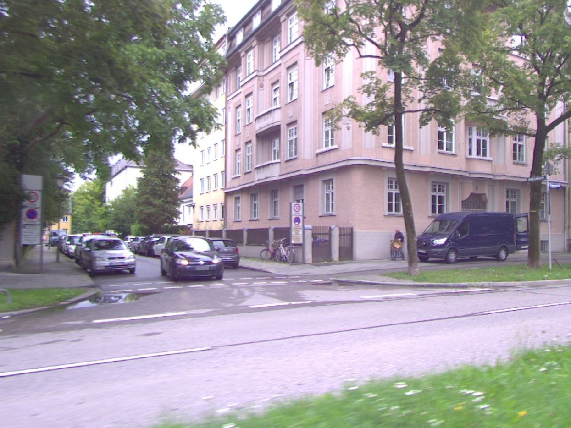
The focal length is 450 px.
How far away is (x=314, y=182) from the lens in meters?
26.8

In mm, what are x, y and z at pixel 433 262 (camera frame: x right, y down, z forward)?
(6670, 2101, 19942)

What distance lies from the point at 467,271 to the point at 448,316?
900 cm

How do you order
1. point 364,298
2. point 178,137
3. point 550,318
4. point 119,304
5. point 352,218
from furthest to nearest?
point 352,218, point 178,137, point 364,298, point 119,304, point 550,318

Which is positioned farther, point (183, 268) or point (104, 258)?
point (104, 258)

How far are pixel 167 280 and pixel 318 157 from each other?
14133 mm

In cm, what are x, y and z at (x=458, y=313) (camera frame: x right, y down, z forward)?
(325, 179, 829)

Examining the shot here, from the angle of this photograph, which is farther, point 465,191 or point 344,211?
point 465,191

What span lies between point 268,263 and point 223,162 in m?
20.6

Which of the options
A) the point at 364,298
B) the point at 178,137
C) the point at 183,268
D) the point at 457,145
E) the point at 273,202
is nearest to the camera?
the point at 364,298

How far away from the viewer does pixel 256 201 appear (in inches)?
1339

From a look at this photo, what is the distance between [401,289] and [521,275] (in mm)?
5562

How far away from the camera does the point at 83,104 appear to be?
479 inches

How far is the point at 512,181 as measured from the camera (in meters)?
29.6

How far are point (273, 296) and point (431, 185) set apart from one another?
2030 cm

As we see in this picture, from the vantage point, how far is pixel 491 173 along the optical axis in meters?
28.2

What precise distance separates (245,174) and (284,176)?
5.83 meters

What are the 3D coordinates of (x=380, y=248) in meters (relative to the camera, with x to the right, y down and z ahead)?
(5.15, 1.80, 24.02)

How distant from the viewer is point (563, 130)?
3261 cm

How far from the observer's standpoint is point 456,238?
70.3 ft

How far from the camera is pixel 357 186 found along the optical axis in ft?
77.2

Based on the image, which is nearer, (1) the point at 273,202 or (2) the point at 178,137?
(2) the point at 178,137

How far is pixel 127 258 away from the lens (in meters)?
18.3
